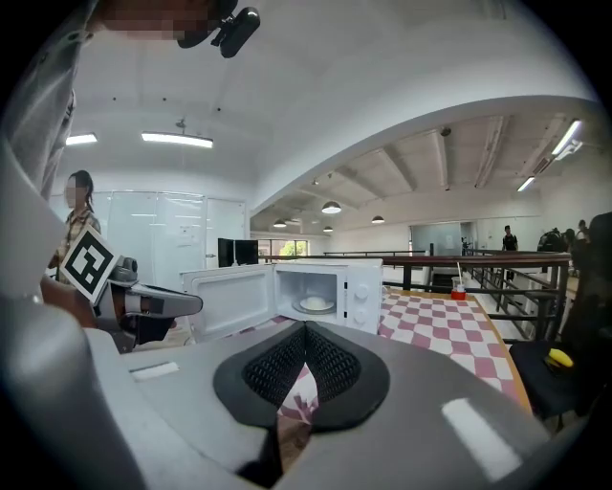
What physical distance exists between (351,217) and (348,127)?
4791mm

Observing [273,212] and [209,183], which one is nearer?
[209,183]

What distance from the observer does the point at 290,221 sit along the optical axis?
227.70 inches

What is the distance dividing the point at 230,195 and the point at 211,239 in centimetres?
117.8

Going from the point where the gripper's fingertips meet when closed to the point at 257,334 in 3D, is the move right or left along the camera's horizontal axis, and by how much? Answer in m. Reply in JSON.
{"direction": "left", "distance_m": 0.025}

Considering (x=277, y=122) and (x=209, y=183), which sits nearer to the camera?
(x=277, y=122)

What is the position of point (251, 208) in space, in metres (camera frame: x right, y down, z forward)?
(-1.464, -1.035, 3.613)

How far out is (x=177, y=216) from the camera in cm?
258.4

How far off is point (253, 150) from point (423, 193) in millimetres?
5777

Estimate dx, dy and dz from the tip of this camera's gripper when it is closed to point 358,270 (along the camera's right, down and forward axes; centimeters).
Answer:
(17.0, 2.0, 33.3)

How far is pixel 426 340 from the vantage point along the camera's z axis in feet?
1.201

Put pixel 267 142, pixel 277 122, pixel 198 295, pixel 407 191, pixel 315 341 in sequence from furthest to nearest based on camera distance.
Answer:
pixel 407 191
pixel 267 142
pixel 277 122
pixel 198 295
pixel 315 341

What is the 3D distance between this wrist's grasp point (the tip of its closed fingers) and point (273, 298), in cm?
55.2

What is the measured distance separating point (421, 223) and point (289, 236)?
5047 millimetres

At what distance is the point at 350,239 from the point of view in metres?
6.030

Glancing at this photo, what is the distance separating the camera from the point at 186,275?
350 millimetres

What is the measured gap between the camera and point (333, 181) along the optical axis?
450.4 cm

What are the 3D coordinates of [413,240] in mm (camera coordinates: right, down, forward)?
(4072, -254, 4776)

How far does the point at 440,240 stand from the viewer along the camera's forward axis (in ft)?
13.206

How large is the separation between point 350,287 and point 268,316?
373mm

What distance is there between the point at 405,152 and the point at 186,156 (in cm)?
557.4

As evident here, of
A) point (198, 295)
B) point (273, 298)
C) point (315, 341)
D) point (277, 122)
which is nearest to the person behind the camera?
point (315, 341)

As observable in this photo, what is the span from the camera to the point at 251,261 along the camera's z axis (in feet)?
6.968

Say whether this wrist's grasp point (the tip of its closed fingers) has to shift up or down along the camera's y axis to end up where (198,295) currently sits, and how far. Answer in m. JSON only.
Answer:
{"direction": "down", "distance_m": 0.094}

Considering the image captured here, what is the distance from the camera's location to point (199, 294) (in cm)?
37.5

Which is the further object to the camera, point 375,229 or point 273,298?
point 375,229

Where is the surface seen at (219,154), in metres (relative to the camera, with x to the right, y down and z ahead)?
(-2.147, -2.292, 2.898)
